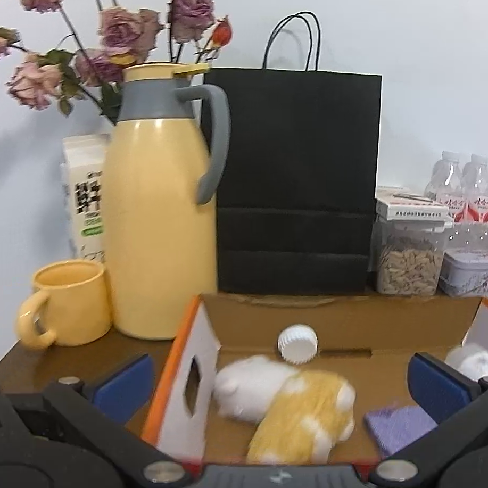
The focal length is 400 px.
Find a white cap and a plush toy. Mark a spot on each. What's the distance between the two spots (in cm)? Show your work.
White cap: pixel (298, 343), depth ≈ 40.4 cm
Plush toy: pixel (284, 403), depth ≈ 27.2 cm
Offset across the image ≈ 2.2 cm
Depth offset = 40.4 - 27.2 = 13.2 cm
Distance = sqrt(offset across the image^2 + depth offset^2) = sqrt(2.2^2 + 13.2^2) = 13.4 cm
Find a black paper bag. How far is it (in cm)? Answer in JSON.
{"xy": [298, 180], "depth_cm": 55.4}
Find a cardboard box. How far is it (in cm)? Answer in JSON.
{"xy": [340, 323], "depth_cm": 42.5}
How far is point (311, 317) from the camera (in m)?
0.421
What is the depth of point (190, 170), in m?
0.411
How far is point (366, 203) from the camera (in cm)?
56.0
